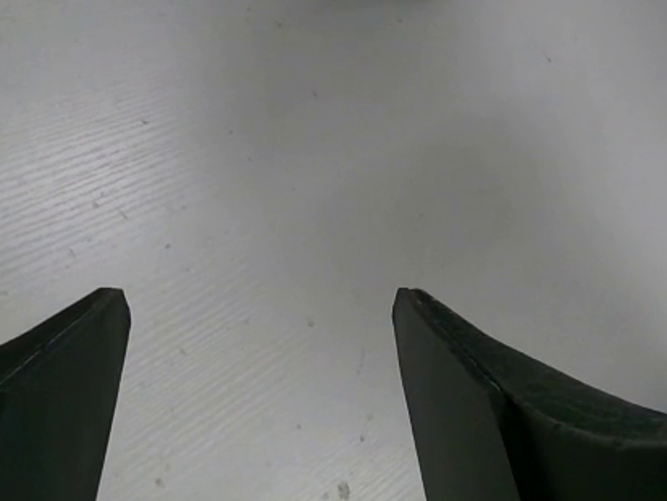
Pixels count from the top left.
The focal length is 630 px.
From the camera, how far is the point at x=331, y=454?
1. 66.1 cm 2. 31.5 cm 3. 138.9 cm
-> 2.
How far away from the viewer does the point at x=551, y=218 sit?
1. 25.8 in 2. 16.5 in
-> 2.
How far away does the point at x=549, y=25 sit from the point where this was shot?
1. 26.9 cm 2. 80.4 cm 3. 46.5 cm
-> 3.
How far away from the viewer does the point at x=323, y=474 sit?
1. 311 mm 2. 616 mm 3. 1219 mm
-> 1.
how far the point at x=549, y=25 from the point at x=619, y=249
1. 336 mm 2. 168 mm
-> 2.
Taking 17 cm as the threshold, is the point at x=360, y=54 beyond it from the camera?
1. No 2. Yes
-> 2.
